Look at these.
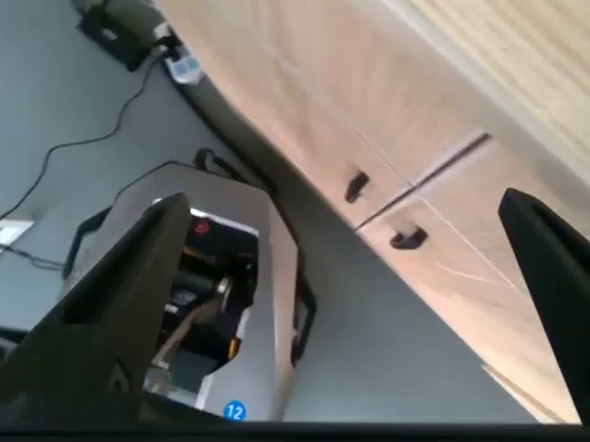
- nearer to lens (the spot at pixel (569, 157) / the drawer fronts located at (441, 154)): The spot at pixel (569, 157)
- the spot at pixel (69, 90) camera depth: 43.2in
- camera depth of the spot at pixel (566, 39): 5.4in
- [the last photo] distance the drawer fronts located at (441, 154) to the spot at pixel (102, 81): 44.1in
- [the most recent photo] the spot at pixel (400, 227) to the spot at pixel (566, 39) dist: 11.5in
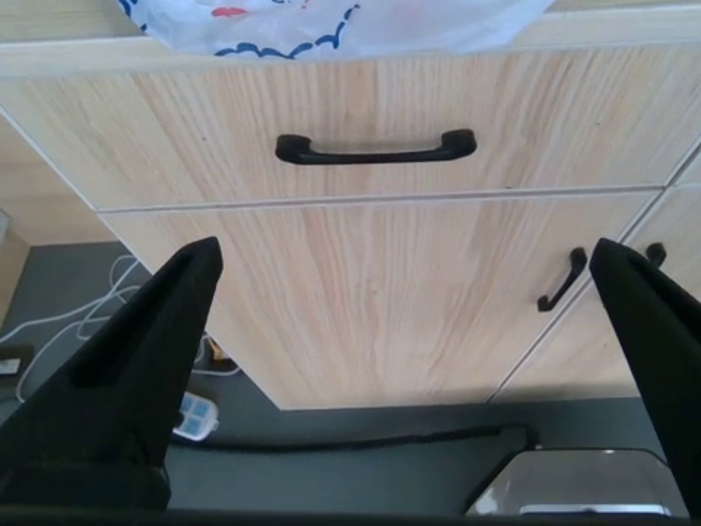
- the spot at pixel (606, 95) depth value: 11.1in
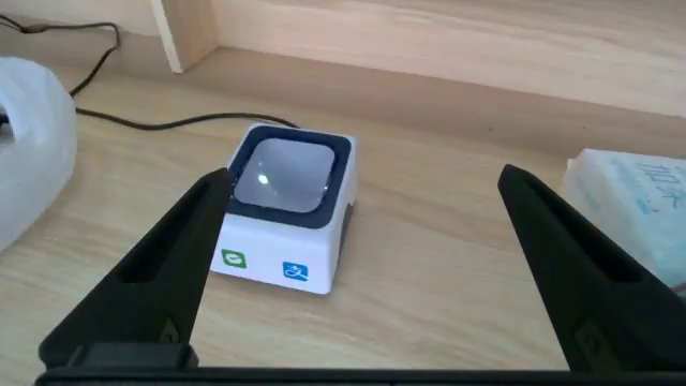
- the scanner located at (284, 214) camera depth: 9.1in
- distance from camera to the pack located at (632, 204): 10.0in
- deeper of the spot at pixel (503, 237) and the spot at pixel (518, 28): The spot at pixel (518, 28)
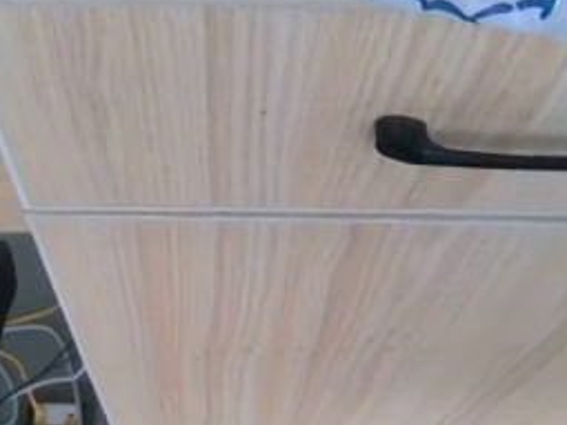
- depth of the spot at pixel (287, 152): 13.1in
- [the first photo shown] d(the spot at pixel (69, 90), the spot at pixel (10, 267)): 18.9in
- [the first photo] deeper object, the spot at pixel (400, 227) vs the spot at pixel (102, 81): The spot at pixel (102, 81)
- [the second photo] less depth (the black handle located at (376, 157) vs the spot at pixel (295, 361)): The black handle located at (376, 157)
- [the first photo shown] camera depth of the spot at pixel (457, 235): 11.1in
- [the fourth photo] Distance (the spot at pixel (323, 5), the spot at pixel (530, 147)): 4.9in
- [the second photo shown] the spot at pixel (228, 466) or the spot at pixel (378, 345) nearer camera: The spot at pixel (378, 345)
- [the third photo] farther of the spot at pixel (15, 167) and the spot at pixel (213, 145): The spot at pixel (213, 145)
